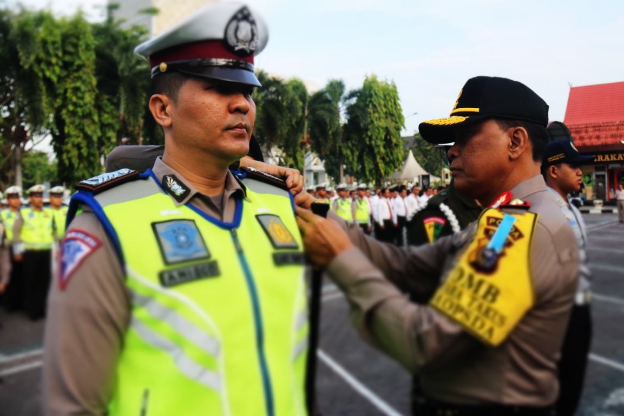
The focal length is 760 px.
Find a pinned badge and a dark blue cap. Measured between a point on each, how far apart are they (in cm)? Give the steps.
Pinned badge: pixel (180, 241), depth ≈ 137.7 cm
Dark blue cap: pixel (564, 153), depth ≈ 347.2 cm
Gap in the image plane ≈ 135.2 cm
Depth gap = 347.2 - 137.7 = 209.5 cm
Total distance = sqrt(gap in the image plane^2 + depth gap^2) = sqrt(135.2^2 + 209.5^2) = 249.3 cm
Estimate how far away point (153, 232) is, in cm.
137.5
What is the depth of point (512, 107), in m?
1.723
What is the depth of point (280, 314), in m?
1.399
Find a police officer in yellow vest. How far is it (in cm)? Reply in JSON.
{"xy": [182, 262], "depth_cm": 134.4}
